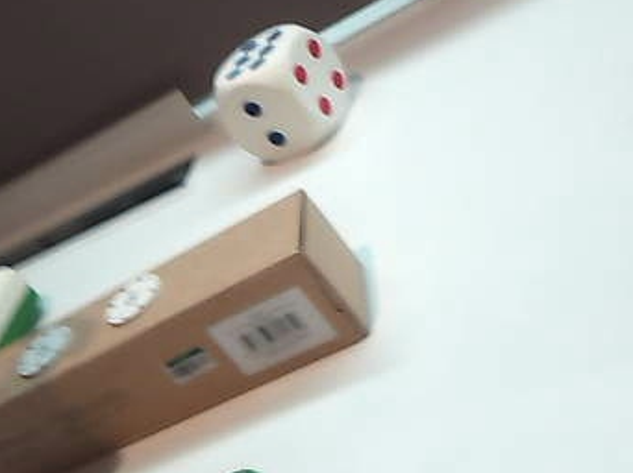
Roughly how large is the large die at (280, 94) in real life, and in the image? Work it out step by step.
True span ≈ 11.1 cm
Endpoints: (234, 141), (331, 45)
Apparent span = √((331 − 234)² + (141 − 45)²) = 136 px
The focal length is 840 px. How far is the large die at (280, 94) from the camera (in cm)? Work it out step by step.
Distance from the camera = focal length × true span ÷ apparent span = 840 × 11.1 ÷ 136 = 68.6 cm
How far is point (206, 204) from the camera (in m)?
0.722
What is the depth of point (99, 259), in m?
0.776
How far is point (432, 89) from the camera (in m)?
0.626
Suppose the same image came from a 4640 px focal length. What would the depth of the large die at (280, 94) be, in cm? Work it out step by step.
Distance from the camera = focal length × true span ÷ apparent span = 4640 × 11.1 ÷ 136 = 378.7 cm
